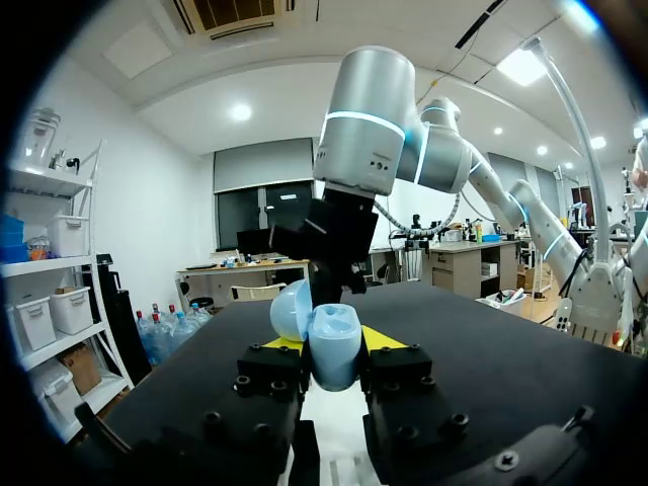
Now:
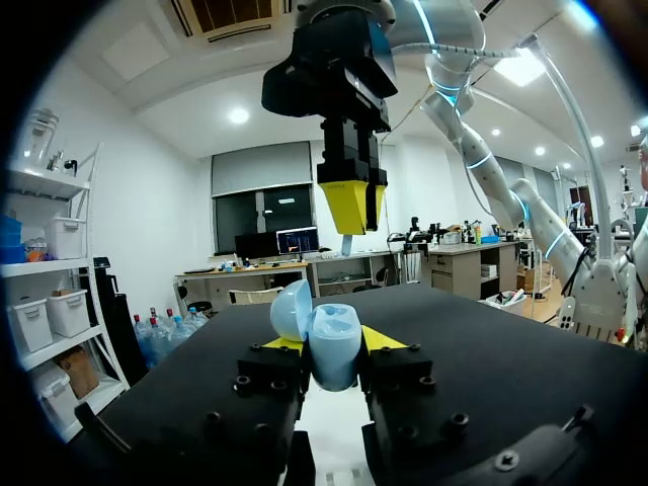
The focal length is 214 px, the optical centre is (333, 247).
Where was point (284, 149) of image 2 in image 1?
[286, 145]
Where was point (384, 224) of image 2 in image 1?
[385, 221]
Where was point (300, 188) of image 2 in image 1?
[301, 185]
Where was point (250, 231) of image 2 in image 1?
[252, 227]
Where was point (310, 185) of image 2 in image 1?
[311, 182]
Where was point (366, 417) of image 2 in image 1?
[366, 413]
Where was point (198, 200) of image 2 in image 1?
[200, 197]
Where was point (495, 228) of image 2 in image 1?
[496, 226]
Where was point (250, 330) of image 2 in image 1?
[254, 327]
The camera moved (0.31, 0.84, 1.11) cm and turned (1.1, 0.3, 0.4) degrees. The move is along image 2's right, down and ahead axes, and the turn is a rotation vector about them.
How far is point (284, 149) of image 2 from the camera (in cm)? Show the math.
Match in image 1: (286, 145)
Lens distortion: too large to triangulate
Depth by eye ~ 295.9 cm
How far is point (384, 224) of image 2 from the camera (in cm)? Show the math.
Match in image 1: (385, 221)
Lens distortion: small
Corrected for the turn = (385, 221) rotated by (-1.1, -0.3, -0.4) degrees = (384, 225)
Disparity in y = 225 - 224 = 1 px, too small to triangulate
Depth by eye ~ 305.7 cm
